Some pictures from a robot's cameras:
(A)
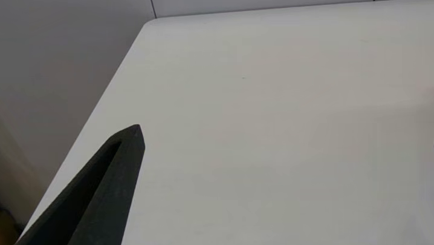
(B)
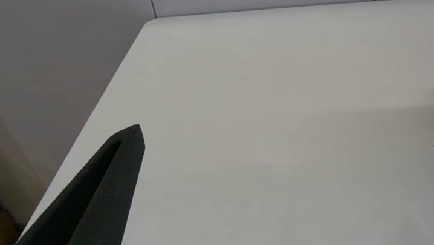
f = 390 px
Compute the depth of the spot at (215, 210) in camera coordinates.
36.0 centimeters

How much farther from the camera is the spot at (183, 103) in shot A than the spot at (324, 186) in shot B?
15.1 centimeters

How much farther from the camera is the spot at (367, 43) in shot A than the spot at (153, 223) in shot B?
20.9 centimeters

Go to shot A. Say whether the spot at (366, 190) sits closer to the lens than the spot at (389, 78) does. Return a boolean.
True

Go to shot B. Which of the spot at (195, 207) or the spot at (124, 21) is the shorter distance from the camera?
The spot at (195, 207)

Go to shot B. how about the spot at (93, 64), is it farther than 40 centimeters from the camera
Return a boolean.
True

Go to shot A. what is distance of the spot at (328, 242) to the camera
31.1 centimeters

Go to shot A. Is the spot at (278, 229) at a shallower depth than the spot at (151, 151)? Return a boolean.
True

